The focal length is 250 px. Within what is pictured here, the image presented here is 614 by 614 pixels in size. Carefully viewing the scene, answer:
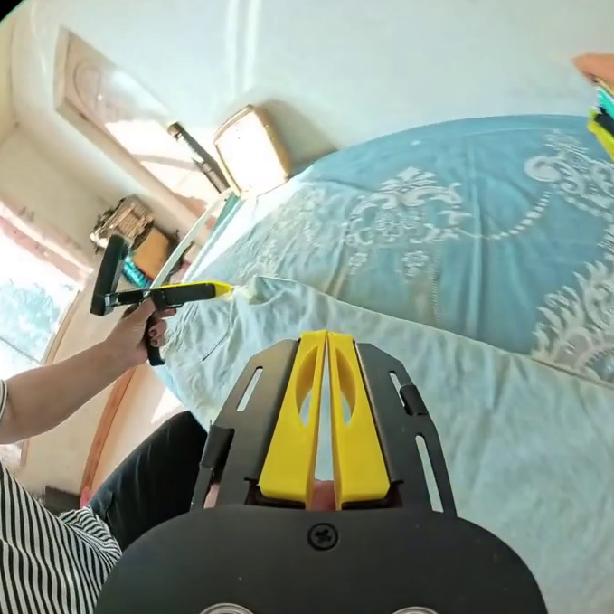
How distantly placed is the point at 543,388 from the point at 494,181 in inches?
18.35

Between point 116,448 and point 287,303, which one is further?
point 116,448

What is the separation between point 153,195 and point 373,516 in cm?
302.5

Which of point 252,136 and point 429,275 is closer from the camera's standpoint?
point 429,275

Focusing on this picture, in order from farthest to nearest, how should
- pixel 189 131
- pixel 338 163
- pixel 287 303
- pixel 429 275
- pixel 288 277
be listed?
pixel 189 131 → pixel 338 163 → pixel 288 277 → pixel 287 303 → pixel 429 275

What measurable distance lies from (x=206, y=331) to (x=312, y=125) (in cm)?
99.4

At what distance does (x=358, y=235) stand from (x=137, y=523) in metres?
0.837

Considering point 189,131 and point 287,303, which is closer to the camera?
point 287,303

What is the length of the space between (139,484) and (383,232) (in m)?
0.810

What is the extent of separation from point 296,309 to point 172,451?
0.456 m

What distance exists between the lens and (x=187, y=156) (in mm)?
1724

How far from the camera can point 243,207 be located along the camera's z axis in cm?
137.7

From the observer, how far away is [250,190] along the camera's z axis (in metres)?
1.388

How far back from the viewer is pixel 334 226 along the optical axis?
0.692m

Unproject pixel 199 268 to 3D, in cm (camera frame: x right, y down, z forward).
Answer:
(-55.1, -20.8, 125.1)

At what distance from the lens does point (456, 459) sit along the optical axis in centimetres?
22.1

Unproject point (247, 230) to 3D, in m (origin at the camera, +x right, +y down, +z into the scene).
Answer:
(-0.268, -0.348, 1.117)

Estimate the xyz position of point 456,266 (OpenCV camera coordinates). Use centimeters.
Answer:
(25.3, -7.6, 39.1)

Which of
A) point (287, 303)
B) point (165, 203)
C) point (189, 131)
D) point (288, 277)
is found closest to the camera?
point (287, 303)

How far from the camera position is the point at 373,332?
394mm

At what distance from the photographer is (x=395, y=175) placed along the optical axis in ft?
2.186

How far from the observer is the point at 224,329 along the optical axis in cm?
69.2

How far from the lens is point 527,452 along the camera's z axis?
0.585ft
